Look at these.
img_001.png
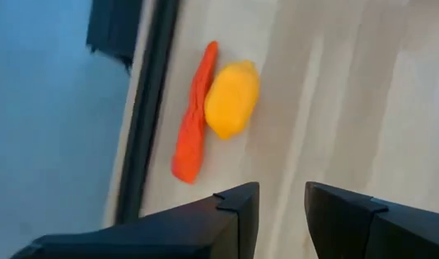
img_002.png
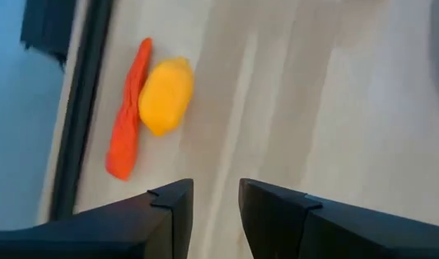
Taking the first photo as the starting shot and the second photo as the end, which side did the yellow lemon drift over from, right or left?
Right.

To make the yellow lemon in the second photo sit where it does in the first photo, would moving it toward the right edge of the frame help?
Yes.

